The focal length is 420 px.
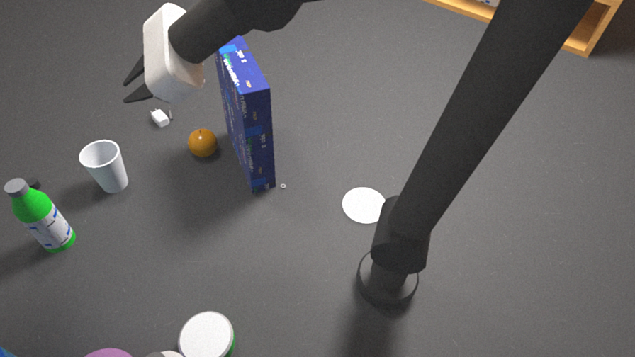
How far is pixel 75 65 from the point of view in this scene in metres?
1.136

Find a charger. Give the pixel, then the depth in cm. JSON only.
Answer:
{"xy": [159, 118], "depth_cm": 98.3}

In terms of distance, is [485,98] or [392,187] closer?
[485,98]

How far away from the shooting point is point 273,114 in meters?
1.042

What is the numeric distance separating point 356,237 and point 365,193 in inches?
4.29

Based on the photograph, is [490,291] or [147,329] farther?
[490,291]

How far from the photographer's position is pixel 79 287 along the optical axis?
737 mm

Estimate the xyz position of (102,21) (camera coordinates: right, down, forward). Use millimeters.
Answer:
(-655, -478, 1279)

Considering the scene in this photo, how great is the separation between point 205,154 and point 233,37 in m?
0.469

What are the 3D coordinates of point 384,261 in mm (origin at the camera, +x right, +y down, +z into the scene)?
(100, 123, 627)

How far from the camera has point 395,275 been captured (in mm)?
677

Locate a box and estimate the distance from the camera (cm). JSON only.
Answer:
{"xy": [247, 112], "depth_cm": 71.4}

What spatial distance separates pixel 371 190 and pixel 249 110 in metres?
0.326

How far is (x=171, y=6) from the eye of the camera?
1.719 feet

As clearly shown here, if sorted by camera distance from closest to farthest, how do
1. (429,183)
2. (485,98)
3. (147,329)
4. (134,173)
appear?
(485,98) < (429,183) < (147,329) < (134,173)

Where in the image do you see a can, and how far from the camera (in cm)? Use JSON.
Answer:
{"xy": [207, 336], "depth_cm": 65.6}

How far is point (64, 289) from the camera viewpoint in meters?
0.733

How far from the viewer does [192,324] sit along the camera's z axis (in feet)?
2.190

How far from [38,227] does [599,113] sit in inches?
50.77

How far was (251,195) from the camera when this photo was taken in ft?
2.884

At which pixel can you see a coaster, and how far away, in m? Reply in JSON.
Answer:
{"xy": [363, 205], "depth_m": 0.869}
